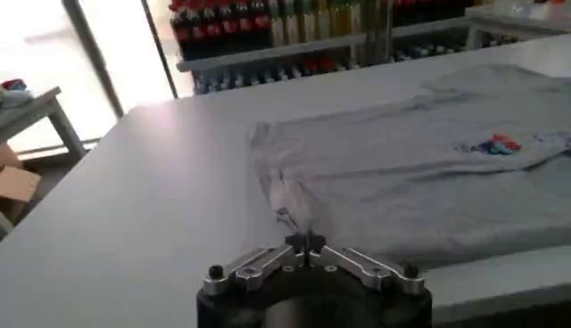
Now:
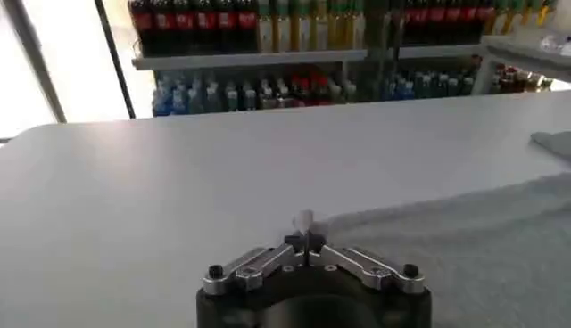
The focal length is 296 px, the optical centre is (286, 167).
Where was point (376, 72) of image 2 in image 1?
[375, 50]
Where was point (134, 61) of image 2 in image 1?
[177, 65]
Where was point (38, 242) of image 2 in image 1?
[157, 146]
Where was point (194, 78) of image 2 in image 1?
[225, 74]
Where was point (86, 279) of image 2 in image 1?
[181, 154]
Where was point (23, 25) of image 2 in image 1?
[92, 49]
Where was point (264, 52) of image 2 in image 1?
[278, 46]
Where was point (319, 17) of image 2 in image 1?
[321, 11]
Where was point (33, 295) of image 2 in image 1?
[162, 159]
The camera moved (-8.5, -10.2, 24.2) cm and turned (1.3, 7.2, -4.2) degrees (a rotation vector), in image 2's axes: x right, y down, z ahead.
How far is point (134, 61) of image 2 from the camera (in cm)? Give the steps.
Match in image 1: (177, 65)
Lens distortion: small
With the camera's turn undone = (177, 65) rotated by (-1.3, -7.2, 4.2) degrees = (142, 58)
Disparity in x = 142 - 134 = 8 px, too small to triangulate
Estimated depth: about 106.9 cm
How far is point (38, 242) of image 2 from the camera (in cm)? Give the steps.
Match in image 1: (157, 146)
Lens distortion: small
With the camera's turn undone = (157, 146) rotated by (-1.3, -7.2, 4.2) degrees = (112, 140)
Disparity in y = 140 - 242 = -102 px
Pixels from centre = 140 - 167 = -27 px
Depth = (focal length * move down - pixels from centre * move ahead) / disparity = (296 * (-10.2) - (-27) * 24.2) / (-102) = (-3019.2 - (-653.4)) / (-102) = -2365.8 / (-102) = 23.2 cm
